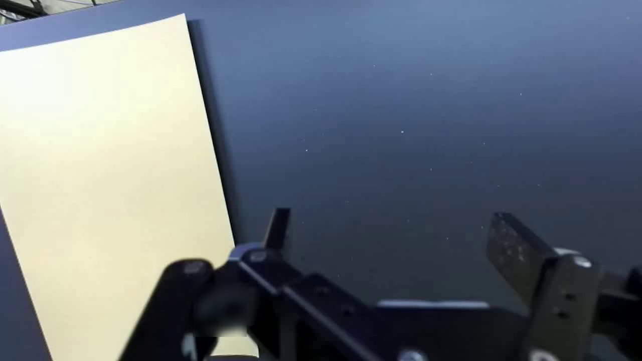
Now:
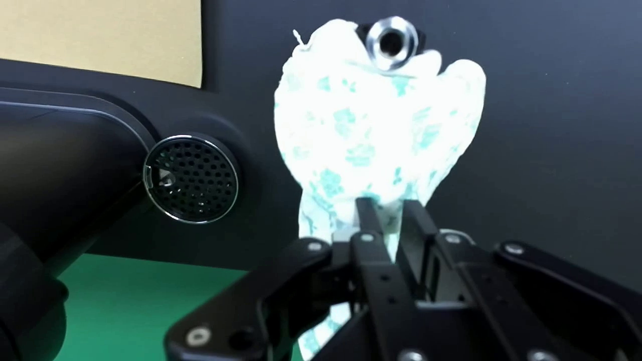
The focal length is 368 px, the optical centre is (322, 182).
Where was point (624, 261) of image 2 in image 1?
out of view
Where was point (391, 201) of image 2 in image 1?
out of view
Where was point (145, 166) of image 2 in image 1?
out of view
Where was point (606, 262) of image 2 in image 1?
out of view
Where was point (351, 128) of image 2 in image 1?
out of view
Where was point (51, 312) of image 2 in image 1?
out of view
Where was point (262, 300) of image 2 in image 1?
on the gripper
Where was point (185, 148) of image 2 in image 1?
out of view
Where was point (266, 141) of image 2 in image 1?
out of view
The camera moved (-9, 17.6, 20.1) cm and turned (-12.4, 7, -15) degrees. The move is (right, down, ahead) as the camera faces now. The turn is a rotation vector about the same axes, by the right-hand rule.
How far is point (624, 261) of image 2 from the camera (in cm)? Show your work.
Same point in image 1: out of view, so can't triangulate
Estimated depth ≈ 41.8 cm
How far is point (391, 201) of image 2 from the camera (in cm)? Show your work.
Same point in image 1: out of view, so can't triangulate
Estimated depth ≈ 16.8 cm
